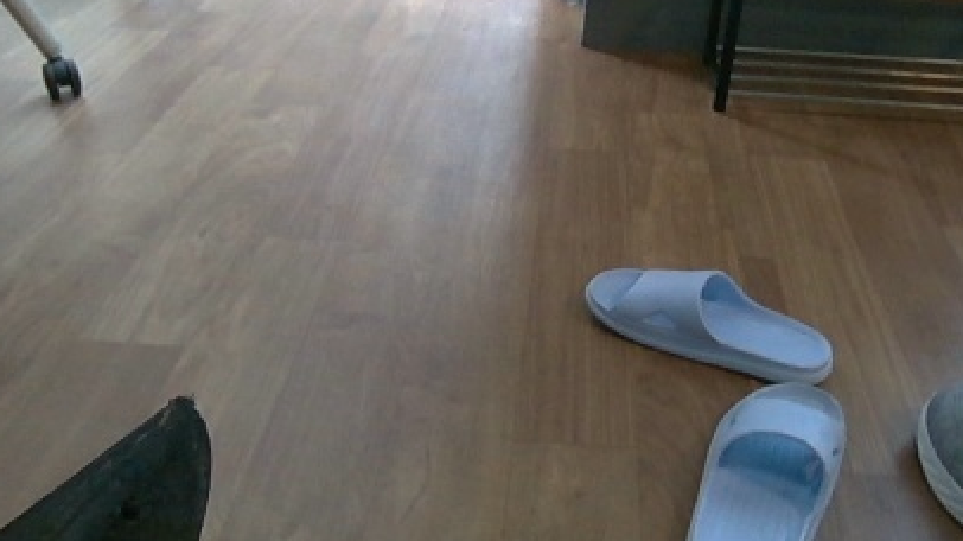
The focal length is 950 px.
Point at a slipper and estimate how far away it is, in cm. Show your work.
Pixel: (776, 447)
Edge pixels: (702, 484), (822, 514)
Apparent size = √((822 − 702)² + (514 − 484)²) = 124 px
Physical size ≈ 8.8 cm
Distance = focal length × physical size ÷ apparent size = 950 × 8.8 ÷ 124 = 67.4 cm
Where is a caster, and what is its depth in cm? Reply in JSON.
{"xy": [60, 72], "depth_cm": 134.1}
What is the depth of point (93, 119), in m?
1.31
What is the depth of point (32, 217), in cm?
109.5
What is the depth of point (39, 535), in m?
0.08
